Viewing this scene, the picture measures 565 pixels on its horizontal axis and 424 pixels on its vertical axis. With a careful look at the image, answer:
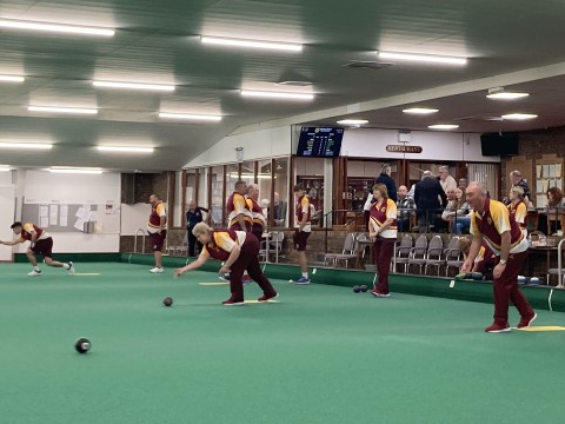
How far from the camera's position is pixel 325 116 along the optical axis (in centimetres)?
1973

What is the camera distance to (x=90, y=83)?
15925 mm

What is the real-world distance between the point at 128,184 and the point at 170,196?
169 centimetres

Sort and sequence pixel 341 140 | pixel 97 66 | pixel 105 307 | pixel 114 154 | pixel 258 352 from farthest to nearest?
pixel 114 154 → pixel 341 140 → pixel 97 66 → pixel 105 307 → pixel 258 352

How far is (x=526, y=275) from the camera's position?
1500cm

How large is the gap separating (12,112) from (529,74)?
32.3 feet

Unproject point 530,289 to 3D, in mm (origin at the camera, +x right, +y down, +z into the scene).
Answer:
(2811, 875, 11747)

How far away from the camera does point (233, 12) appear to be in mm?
10634

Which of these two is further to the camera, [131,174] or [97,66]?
[131,174]

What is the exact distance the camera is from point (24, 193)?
2824cm

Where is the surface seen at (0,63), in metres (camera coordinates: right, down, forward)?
(-3.73, -1.97, 14.02)

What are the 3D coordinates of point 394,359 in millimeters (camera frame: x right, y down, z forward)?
(745, 978, 6896)

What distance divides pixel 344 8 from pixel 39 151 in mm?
16287

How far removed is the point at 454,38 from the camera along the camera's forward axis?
11971mm

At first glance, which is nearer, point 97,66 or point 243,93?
point 97,66

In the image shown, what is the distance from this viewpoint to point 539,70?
14202mm

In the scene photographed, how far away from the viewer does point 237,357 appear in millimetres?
6965

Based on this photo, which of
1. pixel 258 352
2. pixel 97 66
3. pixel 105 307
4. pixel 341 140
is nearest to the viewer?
pixel 258 352

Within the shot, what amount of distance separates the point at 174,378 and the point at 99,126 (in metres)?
16.4

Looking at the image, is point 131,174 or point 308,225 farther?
point 131,174

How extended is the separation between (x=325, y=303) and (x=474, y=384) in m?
6.46

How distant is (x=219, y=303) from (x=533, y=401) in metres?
7.09

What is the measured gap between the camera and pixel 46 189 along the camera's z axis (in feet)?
93.6
